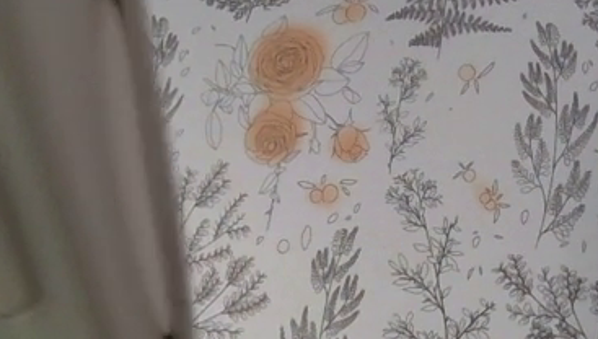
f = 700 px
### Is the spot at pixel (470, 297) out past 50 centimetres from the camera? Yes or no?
no

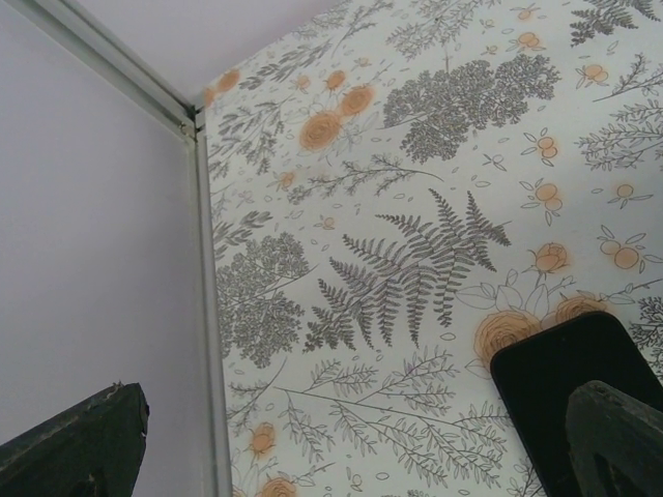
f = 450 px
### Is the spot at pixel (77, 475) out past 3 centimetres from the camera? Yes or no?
yes

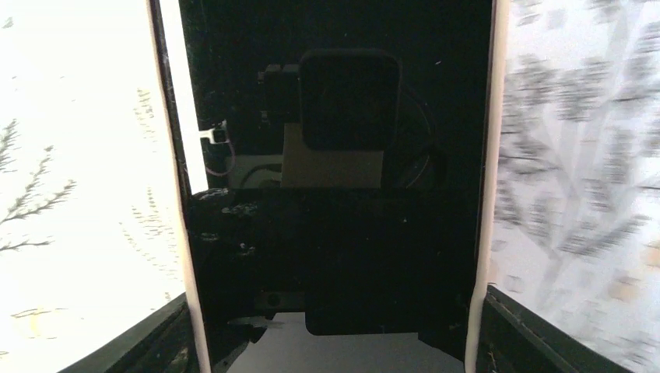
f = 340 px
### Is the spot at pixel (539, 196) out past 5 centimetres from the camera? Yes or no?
yes

